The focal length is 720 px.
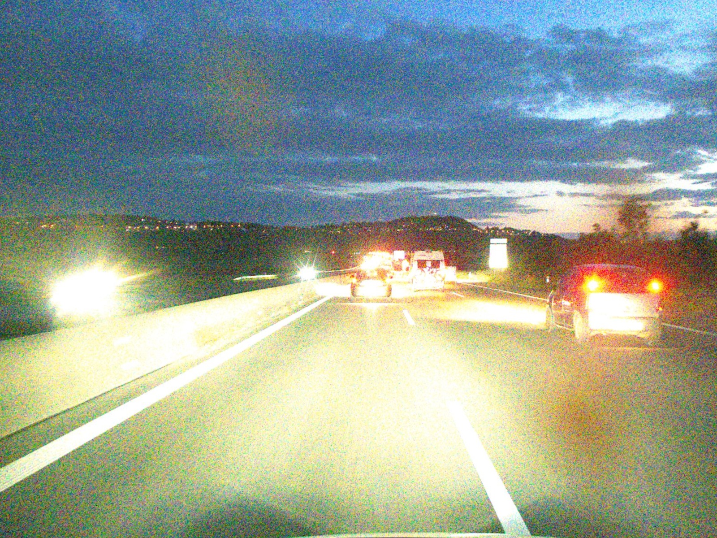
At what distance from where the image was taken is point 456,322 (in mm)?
20577

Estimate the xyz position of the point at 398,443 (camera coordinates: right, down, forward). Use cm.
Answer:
(35, 147, 639)

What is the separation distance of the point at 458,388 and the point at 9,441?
5.15 meters

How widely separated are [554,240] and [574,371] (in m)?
66.1

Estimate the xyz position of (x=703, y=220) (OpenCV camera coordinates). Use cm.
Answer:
(1922, -255, 3945)

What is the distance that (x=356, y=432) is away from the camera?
22.6 feet

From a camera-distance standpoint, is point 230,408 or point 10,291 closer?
point 230,408

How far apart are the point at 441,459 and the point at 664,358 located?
801cm

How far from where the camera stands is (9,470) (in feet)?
18.4

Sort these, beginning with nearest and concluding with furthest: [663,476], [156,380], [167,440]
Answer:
[663,476] → [167,440] → [156,380]

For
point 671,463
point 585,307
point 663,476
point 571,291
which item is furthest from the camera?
point 571,291

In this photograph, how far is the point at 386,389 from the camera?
30.2 feet

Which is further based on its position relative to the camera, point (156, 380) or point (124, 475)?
point (156, 380)

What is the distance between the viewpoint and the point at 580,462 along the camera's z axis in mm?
5797

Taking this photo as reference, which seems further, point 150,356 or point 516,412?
point 150,356

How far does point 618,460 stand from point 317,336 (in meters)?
10.8

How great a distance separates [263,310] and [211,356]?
8.35 meters

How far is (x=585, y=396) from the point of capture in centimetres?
878

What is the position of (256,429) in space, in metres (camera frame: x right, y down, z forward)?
(-0.98, 1.46, 6.99)

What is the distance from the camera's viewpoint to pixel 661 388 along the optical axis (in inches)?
364

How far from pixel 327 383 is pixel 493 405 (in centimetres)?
242

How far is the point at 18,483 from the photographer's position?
5286 mm

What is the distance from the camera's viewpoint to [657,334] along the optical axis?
13.2 meters
